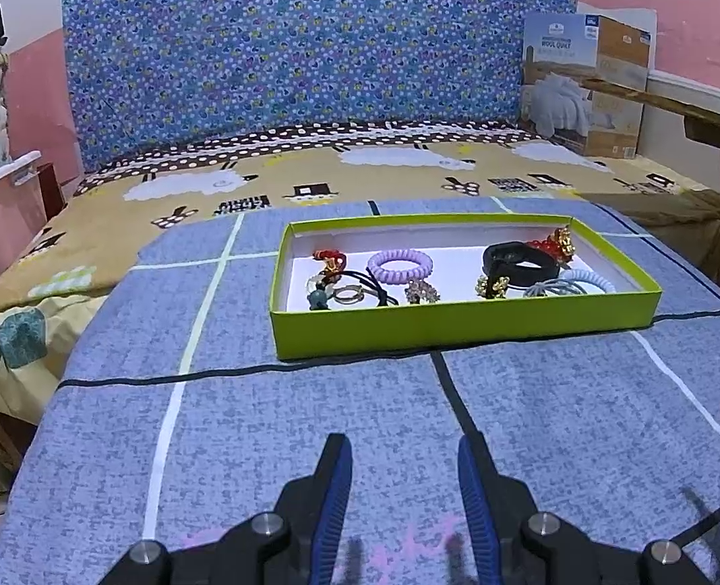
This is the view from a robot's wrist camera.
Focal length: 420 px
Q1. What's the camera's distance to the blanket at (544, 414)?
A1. About 0.199 m.

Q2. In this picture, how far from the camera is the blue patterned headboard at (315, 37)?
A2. 1.229 m.

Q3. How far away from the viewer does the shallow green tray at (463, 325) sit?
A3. The shallow green tray at (463, 325) sits about 0.246 m away.

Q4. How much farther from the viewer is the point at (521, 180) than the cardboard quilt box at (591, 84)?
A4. Roughly 0.270 m farther from the camera.

